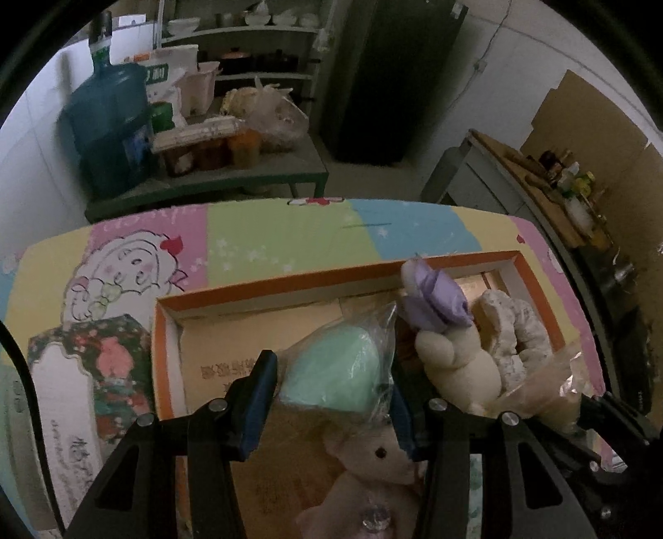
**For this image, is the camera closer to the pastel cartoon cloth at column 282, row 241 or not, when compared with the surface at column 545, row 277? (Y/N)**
Y.

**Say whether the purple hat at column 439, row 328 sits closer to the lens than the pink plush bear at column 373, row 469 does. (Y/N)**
N.

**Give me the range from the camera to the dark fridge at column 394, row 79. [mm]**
About 1113 mm.

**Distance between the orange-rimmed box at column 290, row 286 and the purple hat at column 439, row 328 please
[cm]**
About 8.1 cm.

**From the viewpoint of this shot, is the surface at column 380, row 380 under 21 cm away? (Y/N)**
Y.

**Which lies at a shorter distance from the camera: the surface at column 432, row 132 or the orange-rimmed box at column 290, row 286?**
The orange-rimmed box at column 290, row 286.

